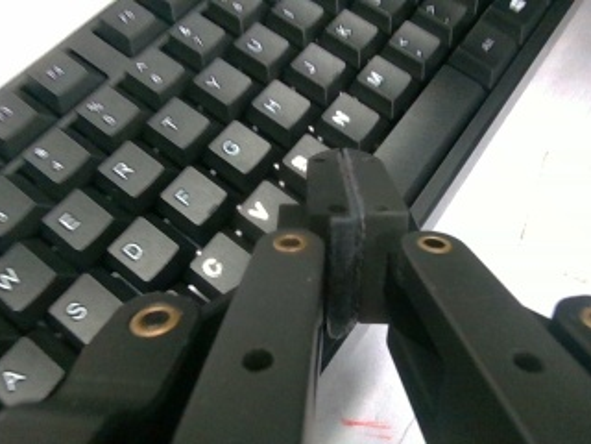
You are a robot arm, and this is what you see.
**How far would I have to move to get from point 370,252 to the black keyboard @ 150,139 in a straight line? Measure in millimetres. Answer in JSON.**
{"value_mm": 76}

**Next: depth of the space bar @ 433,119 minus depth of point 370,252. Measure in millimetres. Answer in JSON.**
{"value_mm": 44}

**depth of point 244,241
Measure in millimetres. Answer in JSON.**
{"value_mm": 108}

